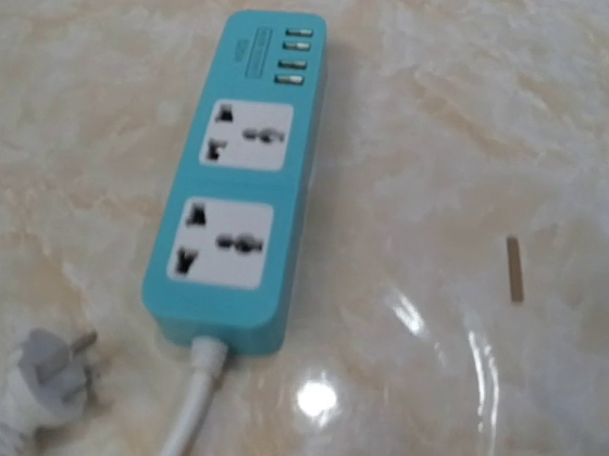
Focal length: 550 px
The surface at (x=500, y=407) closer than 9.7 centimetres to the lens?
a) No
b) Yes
a)
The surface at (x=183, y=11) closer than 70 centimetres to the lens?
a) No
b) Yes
b)
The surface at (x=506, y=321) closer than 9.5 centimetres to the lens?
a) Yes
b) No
b)
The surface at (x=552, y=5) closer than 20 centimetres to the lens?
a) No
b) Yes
a)
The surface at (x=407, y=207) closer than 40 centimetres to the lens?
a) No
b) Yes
b)
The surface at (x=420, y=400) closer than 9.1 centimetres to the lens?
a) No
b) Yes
a)
